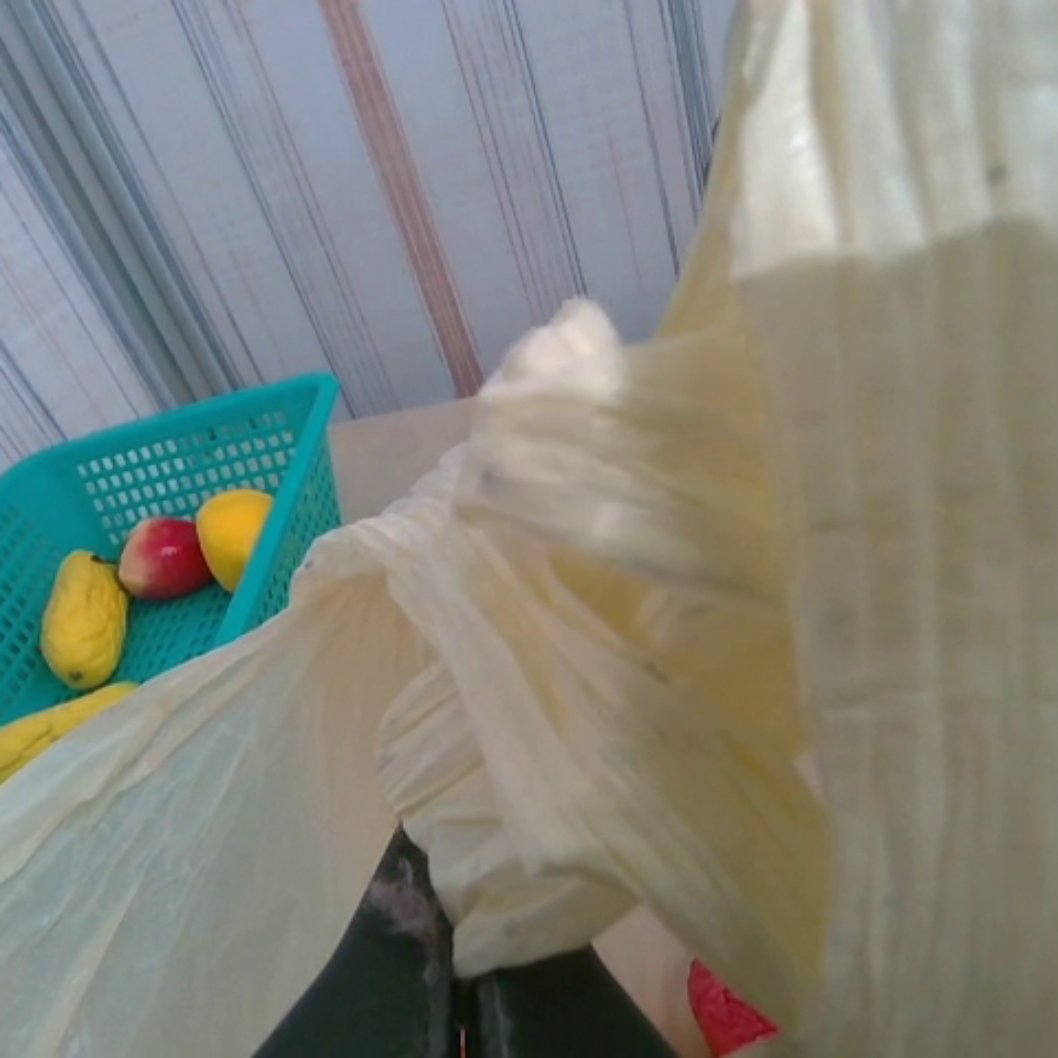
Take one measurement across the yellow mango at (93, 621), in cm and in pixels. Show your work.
Real size ~ 4.9 cm
Edges: (45, 615), (124, 626)
Size in pixels = sqrt((124 - 45)**2 + (626 - 615)**2) = 80 px
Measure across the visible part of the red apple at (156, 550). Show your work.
Real size ~ 5.6 cm
Edges: (146, 519), (172, 596)
Size in pixels = sqrt((172 - 146)**2 + (596 - 519)**2) = 81 px
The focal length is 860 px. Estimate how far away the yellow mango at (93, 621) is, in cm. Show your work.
Depth = focal length * real size / size in pixels = 860 * 4.9 / 80 = 52.7 cm
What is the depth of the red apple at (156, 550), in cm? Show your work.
Depth = focal length * real size / size in pixels = 860 * 5.6 / 81 = 59.5 cm
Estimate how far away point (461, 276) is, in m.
0.71
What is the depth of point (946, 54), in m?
0.06
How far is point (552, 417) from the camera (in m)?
0.08
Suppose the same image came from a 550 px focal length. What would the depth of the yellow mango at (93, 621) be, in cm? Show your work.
Depth = focal length * real size / size in pixels = 550 * 4.9 / 80 = 33.7 cm
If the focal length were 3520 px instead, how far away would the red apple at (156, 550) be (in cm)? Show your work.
Depth = focal length * real size / size in pixels = 3520 * 5.6 / 81 = 243.4 cm
